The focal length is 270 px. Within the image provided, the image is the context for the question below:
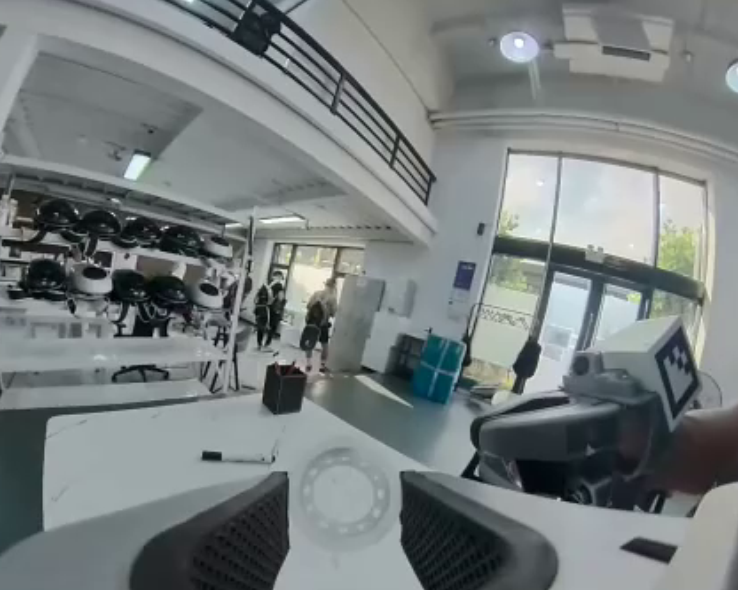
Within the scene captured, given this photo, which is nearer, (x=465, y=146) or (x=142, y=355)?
(x=142, y=355)

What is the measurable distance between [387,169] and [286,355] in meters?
3.401

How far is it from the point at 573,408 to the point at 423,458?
219.6cm

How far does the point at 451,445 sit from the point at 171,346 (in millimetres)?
2856

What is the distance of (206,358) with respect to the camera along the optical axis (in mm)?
2092

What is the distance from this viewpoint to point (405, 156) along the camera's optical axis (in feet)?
13.615

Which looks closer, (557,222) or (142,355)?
(142,355)

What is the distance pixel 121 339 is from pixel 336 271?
13.743ft

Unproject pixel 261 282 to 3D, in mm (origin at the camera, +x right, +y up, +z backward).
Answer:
(-2421, 331, -5839)

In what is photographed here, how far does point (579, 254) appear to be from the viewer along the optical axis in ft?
12.595

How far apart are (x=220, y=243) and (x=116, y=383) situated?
1.826 m

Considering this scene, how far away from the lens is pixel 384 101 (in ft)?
11.862

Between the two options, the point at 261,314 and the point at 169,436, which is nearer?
the point at 169,436

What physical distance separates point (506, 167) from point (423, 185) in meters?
1.569

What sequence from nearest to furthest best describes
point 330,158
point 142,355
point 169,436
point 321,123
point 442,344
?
point 169,436 < point 142,355 < point 321,123 < point 330,158 < point 442,344

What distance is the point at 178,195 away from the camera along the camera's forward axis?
169.9 centimetres

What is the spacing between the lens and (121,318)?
1389mm

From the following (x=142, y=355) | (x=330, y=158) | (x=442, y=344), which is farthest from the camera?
(x=442, y=344)

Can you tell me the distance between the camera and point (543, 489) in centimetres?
17.2

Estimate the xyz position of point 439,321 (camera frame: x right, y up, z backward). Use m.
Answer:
(1.207, -0.438, -4.566)

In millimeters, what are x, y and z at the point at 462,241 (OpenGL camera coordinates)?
(1612, 945, -4645)

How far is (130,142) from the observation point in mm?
2441

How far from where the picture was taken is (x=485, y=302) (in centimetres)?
445.5
